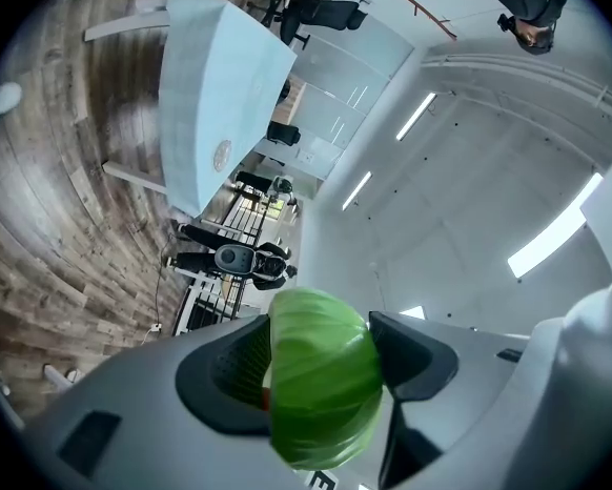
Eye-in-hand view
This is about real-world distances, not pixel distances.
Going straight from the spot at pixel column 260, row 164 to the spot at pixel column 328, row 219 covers 10.4 ft.
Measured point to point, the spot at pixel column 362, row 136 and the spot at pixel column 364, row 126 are 0.8 ft apart.
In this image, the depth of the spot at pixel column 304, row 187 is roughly 18.1 ft.
